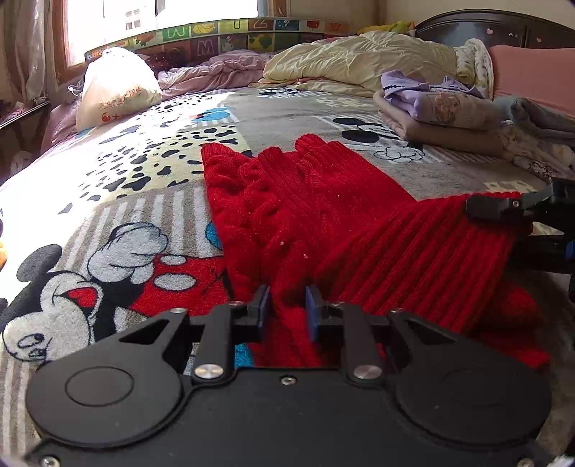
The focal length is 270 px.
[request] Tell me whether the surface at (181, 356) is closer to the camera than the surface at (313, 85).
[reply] yes
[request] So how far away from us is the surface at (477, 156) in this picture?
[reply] 41.6 centimeters
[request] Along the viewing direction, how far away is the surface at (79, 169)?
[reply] 41.3 centimeters
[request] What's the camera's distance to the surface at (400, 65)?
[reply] 74.5 centimeters
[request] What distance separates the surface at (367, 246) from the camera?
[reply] 15.9 centimeters
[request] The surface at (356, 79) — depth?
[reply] 81.7 centimeters
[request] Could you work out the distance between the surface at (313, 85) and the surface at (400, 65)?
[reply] 33.8 centimeters
